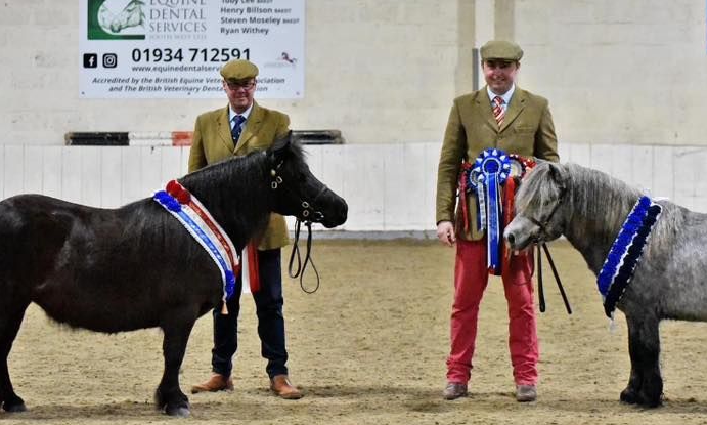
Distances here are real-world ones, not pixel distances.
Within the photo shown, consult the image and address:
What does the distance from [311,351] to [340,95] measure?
9119mm

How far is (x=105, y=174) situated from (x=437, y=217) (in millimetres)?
10241

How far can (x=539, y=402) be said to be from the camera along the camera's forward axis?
6.11 m

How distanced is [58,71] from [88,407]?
11834mm

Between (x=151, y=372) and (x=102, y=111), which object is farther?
(x=102, y=111)

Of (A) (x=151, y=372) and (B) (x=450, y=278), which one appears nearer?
(A) (x=151, y=372)

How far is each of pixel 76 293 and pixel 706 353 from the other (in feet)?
13.4

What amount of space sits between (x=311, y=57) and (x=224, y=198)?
11.0 meters

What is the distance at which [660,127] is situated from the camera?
648 inches

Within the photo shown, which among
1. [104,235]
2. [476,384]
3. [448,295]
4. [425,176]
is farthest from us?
[425,176]

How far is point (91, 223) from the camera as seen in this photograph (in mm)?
5742

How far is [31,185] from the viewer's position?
15918mm

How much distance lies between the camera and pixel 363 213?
15699mm

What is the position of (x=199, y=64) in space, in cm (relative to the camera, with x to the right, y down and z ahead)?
(-205, -197, 1691)

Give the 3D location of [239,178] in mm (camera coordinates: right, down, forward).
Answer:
(-535, -159, 5989)

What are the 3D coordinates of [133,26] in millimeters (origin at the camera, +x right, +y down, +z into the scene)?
(-2921, -2474, 16970)

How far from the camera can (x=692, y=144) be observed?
16350 mm

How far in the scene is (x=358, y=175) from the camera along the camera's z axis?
51.6 feet

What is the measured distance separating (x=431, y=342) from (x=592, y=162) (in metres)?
7.61

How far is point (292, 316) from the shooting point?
379 inches

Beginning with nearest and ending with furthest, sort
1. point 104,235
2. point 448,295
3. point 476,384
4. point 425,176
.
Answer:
point 104,235 → point 476,384 → point 448,295 → point 425,176

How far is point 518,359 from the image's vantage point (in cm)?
616

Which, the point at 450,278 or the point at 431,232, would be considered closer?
the point at 450,278
